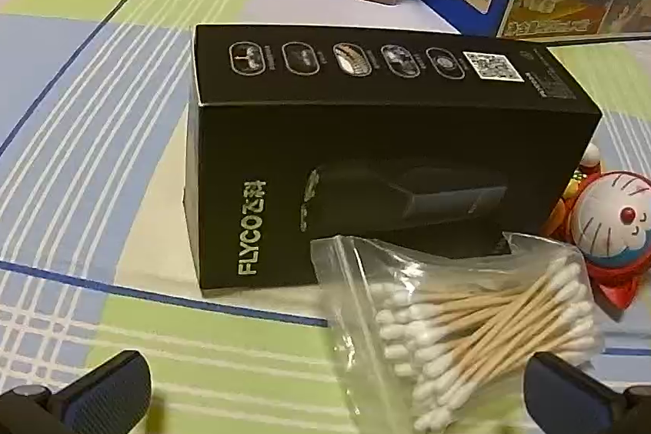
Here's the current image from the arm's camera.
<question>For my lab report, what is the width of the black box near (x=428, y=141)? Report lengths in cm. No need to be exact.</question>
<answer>Just about 7 centimetres.</answer>
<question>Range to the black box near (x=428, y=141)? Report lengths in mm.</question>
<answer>Around 165 millimetres.</answer>
